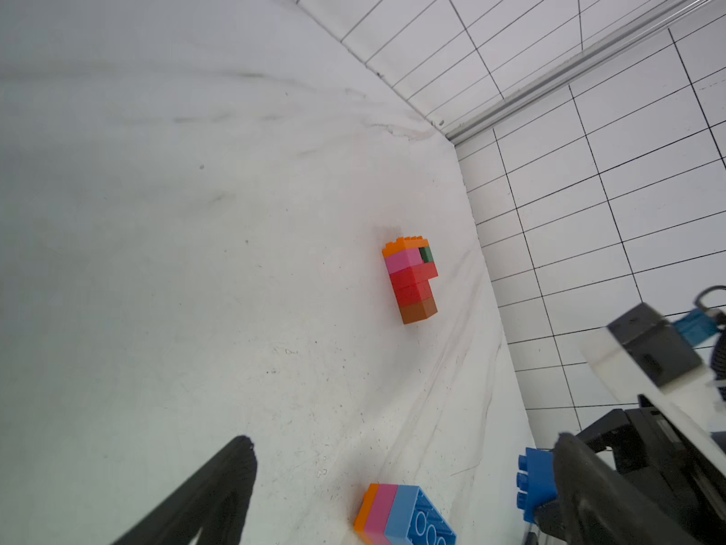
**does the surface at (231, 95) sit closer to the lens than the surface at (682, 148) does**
Yes.

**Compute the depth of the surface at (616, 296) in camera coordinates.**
54.5cm.

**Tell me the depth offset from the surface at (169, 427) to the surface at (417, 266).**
18.7cm.

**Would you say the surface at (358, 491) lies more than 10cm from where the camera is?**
Yes.

